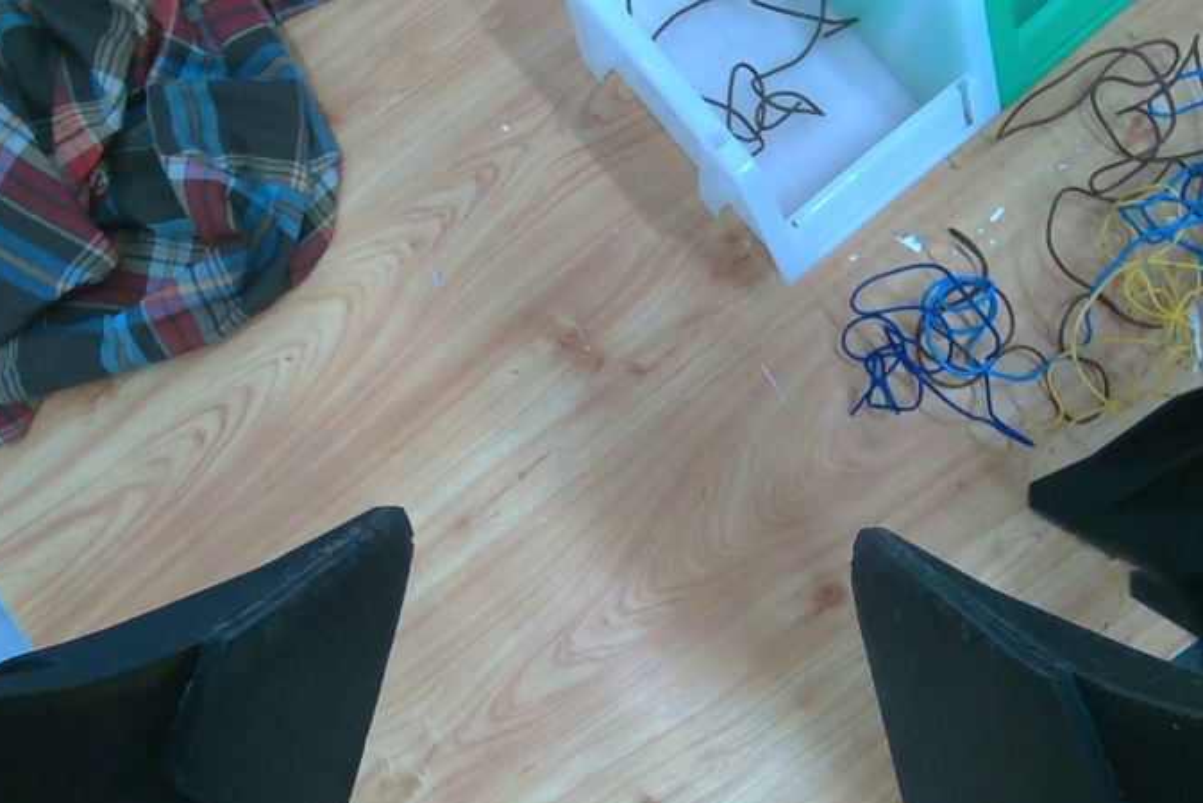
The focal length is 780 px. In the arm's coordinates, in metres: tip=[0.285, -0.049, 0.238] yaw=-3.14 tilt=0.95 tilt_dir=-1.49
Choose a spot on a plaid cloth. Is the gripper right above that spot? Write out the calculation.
Plaid cloth: pixel (99, 152)
Where the gripper would land: (685, 510)
Error right in the image ≈ -0.281 m
Error up in the image ≈ 0.164 m
Image right, in the arm's axes = (cos(yaw), sin(yaw)) = (cos(-3.14), sin(-3.14)) = (-1.000, -0.002)
Image up, in the arm's axes = (-sin(yaw), cos(yaw)) = (0.002, -1.000)
Move = error right × image right + error up × image up = -0.281 × (-1.000, -0.002) + 0.164 × (0.002, -1.000) = (0.281, -0.163) m
New position = tip + move = (0.285, -0.049) + (0.281, -0.163) = (0.566, -0.212) m
Length of the move = √(0.281² + (-0.163)²) = 0.325 m
Lined up (within 0.02 m)? 0.325 ≥ 0.02, so no
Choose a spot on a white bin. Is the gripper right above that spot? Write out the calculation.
White bin: pixel (900, 76)
Where the gripper would land: (685, 510)
Error right in the image ≈ 0.099 m
Error up in the image ≈ 0.207 m
Image right, in the arm's axes = (cos(yaw), sin(yaw)) = (cos(-3.14), sin(-3.14)) = (-1.000, -0.002)
Image up, in the arm's axes = (-sin(yaw), cos(yaw)) = (0.002, -1.000)
Move = error right × image right + error up × image up = 0.099 × (-1.000, -0.002) + 0.207 × (0.002, -1.000) = (-0.099, -0.207) m
New position = tip + move = (0.285, -0.049) + (-0.099, -0.207) = (0.186, -0.256) m
Length of the move = √((-0.099)² + (-0.207)²) = 0.229 m
Lined up (within 0.02 m)? 0.229 ≥ 0.02, so no
